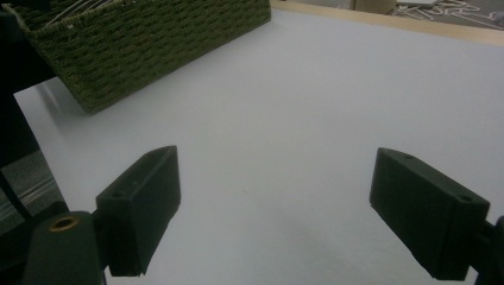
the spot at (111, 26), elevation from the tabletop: 9.6 centimetres
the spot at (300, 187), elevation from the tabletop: 0.0 centimetres
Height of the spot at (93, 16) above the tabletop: 11.3 centimetres
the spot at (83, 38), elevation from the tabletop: 9.5 centimetres
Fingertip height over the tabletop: 11.0 centimetres
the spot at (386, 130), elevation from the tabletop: 0.0 centimetres
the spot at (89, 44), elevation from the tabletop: 8.6 centimetres
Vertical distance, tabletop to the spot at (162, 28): 6.7 centimetres
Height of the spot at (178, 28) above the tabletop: 5.8 centimetres
